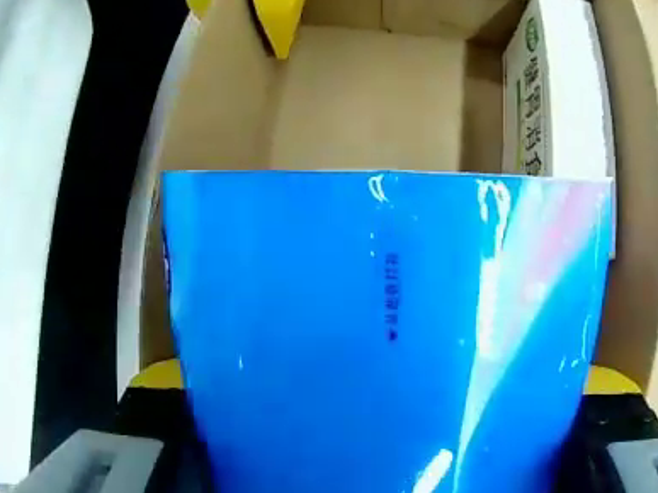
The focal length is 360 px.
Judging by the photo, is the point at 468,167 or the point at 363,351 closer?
the point at 363,351

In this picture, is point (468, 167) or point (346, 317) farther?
point (468, 167)

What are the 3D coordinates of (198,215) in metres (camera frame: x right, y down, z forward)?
(-0.025, -0.006, 0.066)

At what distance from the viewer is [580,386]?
6.1cm

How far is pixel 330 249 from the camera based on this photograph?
0.063m

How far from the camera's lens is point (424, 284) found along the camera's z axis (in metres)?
0.061

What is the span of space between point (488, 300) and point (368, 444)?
0.123 ft

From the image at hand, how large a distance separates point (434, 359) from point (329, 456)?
0.031 meters

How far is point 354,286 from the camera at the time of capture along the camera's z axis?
6.3 cm

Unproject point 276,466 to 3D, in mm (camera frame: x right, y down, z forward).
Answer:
(-13, 49, 68)

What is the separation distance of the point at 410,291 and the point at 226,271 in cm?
3.4

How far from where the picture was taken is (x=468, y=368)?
0.202 feet

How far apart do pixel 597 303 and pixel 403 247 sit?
0.044 meters

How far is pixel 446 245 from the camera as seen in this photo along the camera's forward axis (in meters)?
0.060

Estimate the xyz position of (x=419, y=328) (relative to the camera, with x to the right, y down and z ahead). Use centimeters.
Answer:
(1.6, 1.5, 6.2)

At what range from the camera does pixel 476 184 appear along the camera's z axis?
5.8 cm

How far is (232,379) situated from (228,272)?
0.022 metres

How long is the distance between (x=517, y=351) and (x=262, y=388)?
0.164ft

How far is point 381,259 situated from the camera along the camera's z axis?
6.2 centimetres

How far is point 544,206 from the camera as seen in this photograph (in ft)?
0.187
